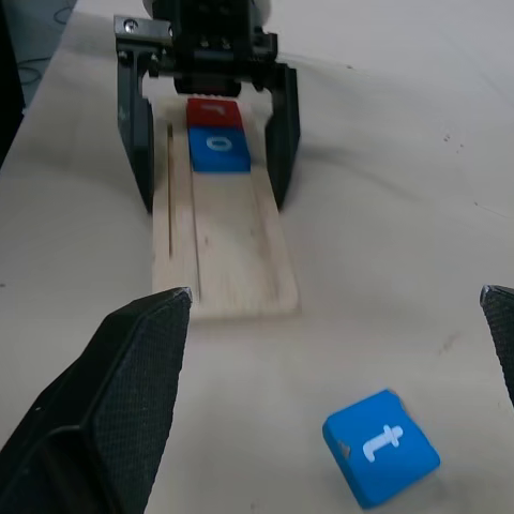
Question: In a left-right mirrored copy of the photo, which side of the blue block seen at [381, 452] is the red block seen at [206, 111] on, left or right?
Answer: right

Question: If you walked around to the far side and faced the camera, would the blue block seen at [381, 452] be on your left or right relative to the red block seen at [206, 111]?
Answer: left

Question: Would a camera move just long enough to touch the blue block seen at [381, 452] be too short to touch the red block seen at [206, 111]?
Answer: yes

